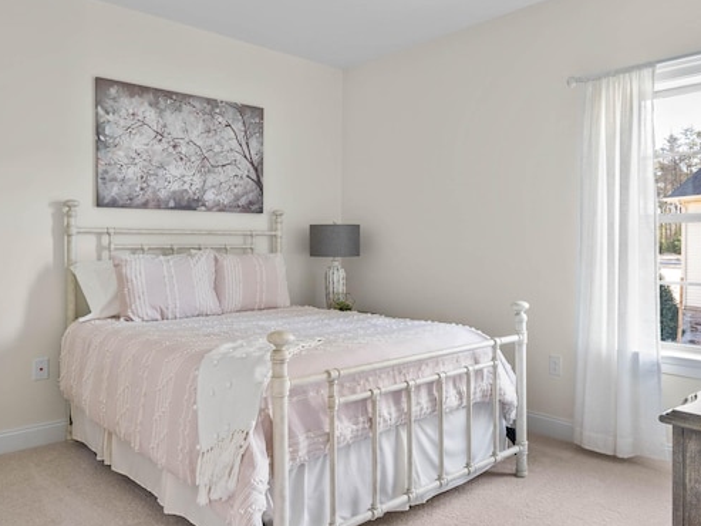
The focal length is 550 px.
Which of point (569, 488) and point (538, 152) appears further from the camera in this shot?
point (538, 152)

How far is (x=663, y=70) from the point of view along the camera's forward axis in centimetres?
282

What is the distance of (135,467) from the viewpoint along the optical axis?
8.37 feet

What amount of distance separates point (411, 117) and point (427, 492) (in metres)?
2.69

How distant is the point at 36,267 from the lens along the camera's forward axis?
321 cm

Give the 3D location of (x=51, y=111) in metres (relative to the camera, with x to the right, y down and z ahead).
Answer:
(-1.71, -0.87, 3.24)

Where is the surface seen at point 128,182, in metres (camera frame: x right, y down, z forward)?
(-1.39, -0.50, 3.51)

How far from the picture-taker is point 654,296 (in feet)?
9.13

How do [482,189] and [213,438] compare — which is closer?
[213,438]

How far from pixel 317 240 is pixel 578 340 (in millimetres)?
1949

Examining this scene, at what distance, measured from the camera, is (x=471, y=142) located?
3.67 metres

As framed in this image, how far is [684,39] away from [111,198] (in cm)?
329

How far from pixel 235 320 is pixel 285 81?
206 cm

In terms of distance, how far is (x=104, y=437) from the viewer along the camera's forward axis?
2.79 metres

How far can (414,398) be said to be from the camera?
2.31m

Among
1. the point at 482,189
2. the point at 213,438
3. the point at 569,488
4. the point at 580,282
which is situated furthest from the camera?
the point at 482,189

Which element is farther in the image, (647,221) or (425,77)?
(425,77)

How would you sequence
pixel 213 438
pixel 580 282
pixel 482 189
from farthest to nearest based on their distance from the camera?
pixel 482 189, pixel 580 282, pixel 213 438

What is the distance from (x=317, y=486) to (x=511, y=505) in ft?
3.00

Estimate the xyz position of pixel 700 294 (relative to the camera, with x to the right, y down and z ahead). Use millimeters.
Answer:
(1856, 170, 2884)

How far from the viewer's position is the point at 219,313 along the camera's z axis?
3.47 m

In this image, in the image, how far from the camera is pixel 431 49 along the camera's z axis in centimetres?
392

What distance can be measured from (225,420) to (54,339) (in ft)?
6.36
